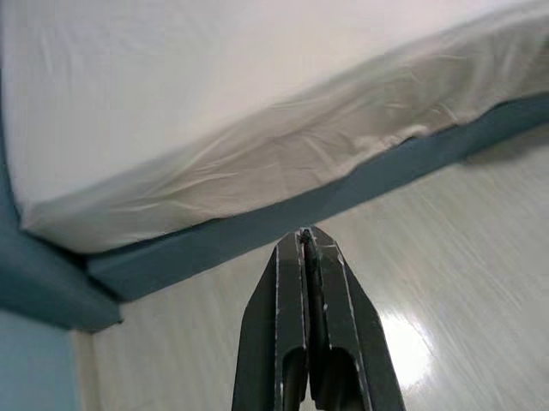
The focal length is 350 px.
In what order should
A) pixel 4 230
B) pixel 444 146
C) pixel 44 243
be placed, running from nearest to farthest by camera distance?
1. pixel 4 230
2. pixel 44 243
3. pixel 444 146

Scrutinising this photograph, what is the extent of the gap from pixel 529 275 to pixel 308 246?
954mm

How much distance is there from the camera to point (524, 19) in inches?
24.97

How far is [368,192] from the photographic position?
0.917 metres

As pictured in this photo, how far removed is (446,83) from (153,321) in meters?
0.832

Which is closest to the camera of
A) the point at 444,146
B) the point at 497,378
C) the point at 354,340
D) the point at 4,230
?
the point at 354,340

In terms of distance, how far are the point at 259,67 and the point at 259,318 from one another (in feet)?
2.042

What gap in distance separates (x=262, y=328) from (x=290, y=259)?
20mm

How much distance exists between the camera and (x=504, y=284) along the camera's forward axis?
81.9cm

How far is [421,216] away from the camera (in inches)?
36.26

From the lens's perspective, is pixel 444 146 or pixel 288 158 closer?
pixel 288 158

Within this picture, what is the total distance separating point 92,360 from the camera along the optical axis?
81.3cm

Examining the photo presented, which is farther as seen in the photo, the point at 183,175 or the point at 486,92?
the point at 486,92

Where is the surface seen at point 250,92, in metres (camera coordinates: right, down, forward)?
(-0.050, -0.199, 0.603)

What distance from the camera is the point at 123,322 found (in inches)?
33.65

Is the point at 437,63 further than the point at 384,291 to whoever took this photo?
No

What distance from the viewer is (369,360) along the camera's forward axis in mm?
65

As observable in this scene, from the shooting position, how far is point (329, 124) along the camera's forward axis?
638 mm

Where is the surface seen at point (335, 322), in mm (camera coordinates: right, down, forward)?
(11, 23, 70)

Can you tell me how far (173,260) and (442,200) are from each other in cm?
71.4

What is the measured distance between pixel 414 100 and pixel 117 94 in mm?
569

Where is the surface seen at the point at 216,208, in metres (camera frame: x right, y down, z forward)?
(-0.126, 0.003, 0.698)

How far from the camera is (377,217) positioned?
930 millimetres
